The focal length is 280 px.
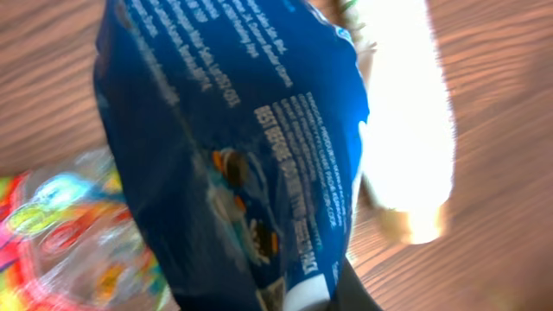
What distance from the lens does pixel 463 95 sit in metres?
0.248

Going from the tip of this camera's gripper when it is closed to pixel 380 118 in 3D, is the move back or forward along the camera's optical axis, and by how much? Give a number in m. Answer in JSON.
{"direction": "forward", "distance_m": 0.097}

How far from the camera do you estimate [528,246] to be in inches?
12.13

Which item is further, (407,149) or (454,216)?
(454,216)

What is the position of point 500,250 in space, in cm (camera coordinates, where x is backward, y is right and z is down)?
(-30.0, 24.1, 10.1)

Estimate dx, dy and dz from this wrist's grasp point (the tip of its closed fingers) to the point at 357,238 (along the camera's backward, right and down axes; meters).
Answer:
(-0.158, 0.073, 0.041)

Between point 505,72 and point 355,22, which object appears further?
point 505,72

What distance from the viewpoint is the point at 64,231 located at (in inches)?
6.09

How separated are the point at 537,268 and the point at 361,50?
0.342 metres

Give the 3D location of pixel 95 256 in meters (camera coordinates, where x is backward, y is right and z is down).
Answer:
(-0.165, -0.108, 0.059)

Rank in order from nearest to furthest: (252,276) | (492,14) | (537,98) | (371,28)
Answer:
(252,276) → (371,28) → (492,14) → (537,98)

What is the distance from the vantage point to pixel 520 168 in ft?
0.923

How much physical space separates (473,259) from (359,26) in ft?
0.888

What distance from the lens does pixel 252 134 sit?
0.179ft

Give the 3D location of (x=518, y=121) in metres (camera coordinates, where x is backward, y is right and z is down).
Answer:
(-0.269, 0.233, -0.034)

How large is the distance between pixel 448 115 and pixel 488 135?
0.175 feet

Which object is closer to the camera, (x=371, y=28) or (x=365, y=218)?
(x=371, y=28)

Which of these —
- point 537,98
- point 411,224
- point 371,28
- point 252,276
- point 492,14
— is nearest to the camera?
point 252,276

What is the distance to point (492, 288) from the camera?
12.14 inches

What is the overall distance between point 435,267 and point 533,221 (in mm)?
126

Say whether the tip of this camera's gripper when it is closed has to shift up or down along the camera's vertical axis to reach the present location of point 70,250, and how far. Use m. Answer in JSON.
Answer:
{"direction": "down", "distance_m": 0.019}

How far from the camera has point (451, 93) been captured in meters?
0.245

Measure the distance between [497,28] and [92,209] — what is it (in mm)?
342

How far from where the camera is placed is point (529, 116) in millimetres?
270

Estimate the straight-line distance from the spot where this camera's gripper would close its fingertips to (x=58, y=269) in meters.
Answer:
0.132

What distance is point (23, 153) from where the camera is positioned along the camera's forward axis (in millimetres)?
180

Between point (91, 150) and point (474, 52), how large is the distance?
31.3cm
